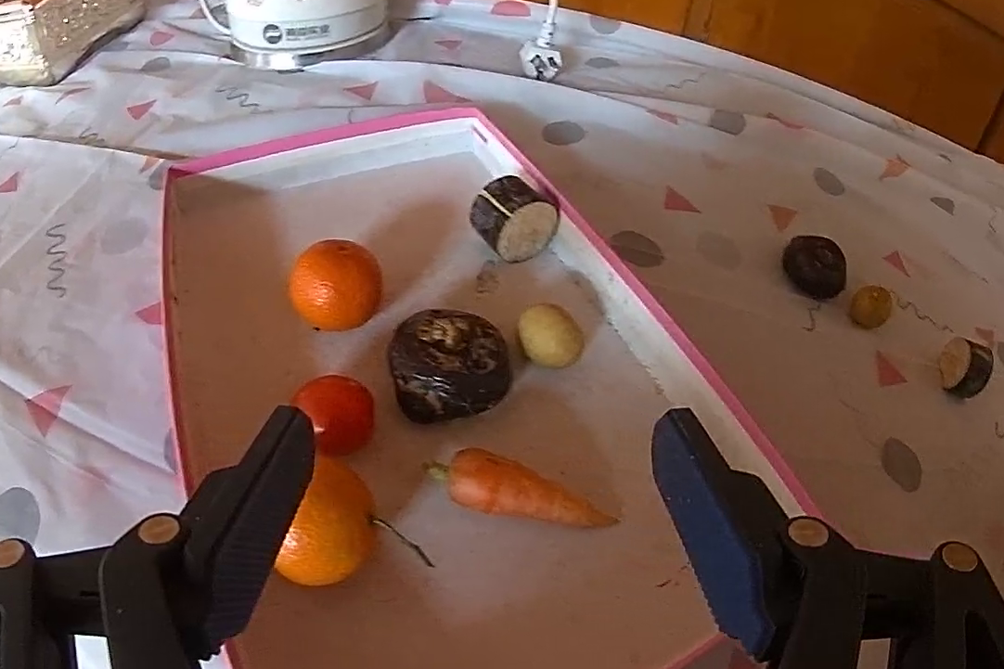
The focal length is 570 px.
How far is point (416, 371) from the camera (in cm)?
19.8
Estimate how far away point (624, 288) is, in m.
0.237
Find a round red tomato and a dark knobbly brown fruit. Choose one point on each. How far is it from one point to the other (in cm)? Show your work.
Round red tomato: pixel (336, 414), depth ≈ 18.2 cm
Dark knobbly brown fruit: pixel (452, 365), depth ≈ 19.9 cm
Offset across the image ≈ 4.1 cm
Depth offset = 19.9 - 18.2 = 1.7 cm
Straight-line distance = √(offset across the image² + depth offset²) = √(4.1² + 1.7²) = 4.4 cm
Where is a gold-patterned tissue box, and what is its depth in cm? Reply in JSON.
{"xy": [60, 15], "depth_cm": 39.7}
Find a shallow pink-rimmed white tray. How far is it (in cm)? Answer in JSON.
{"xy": [682, 349], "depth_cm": 21.0}
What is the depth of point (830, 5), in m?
0.430
